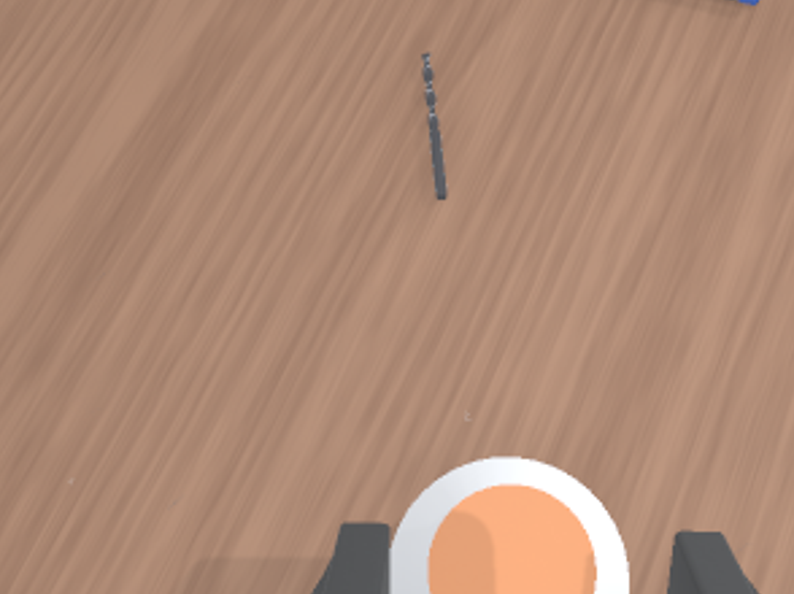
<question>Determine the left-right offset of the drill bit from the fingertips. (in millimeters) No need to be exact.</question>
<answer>21 mm to the left</answer>
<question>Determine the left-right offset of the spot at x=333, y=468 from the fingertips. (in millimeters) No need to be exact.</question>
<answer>56 mm to the left</answer>
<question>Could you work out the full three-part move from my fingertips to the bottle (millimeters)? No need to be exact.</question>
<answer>1 mm to the left / 24 mm down / 31 mm forward</answer>
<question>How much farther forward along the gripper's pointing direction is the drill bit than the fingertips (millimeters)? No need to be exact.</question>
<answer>Approximately 259 mm</answer>
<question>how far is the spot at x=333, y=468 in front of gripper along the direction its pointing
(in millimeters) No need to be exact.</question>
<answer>Approximately 183 mm</answer>
